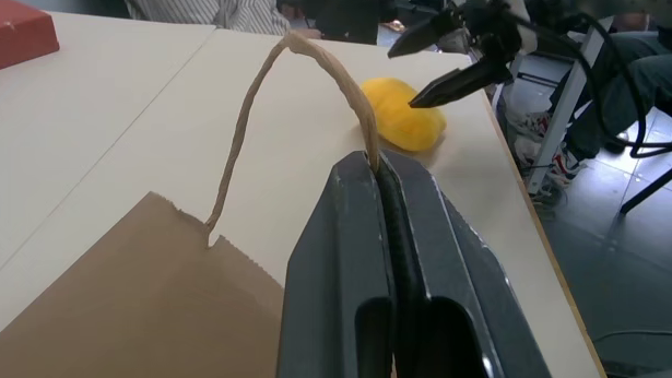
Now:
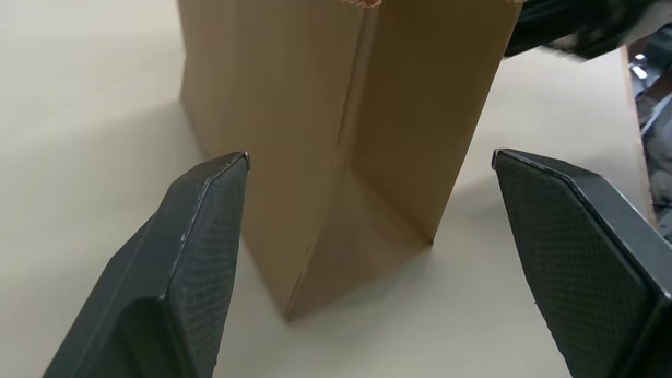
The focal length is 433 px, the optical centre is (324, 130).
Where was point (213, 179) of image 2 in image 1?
on the gripper
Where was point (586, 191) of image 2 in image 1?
on the gripper
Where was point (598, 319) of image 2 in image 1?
on the gripper
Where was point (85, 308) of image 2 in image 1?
on the gripper
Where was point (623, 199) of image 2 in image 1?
on the gripper
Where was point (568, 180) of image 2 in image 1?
on the gripper
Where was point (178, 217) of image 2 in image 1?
on the gripper
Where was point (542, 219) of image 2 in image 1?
on the gripper
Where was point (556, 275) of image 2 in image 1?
on the gripper
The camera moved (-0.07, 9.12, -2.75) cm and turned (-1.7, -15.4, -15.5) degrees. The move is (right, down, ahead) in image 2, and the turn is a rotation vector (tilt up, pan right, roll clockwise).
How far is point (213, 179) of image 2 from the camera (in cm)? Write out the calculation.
Same point in image 1: it moves with the camera, so can't triangulate
Depth by eye ~ 7.9 cm
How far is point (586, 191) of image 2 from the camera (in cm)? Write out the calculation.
Same point in image 1: it moves with the camera, so can't triangulate
Depth by eye ~ 7.1 cm
